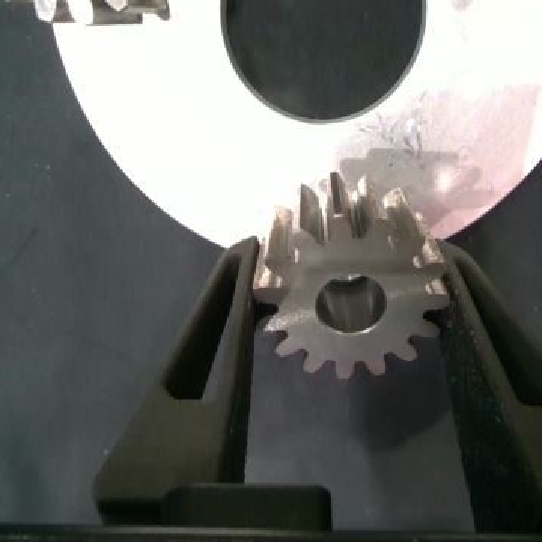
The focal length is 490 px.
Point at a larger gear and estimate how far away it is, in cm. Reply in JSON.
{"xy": [351, 265], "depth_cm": 10.1}
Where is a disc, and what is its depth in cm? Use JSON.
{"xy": [217, 155], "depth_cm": 14.3}
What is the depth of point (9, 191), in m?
0.156
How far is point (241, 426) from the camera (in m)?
0.082
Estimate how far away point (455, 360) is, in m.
0.101
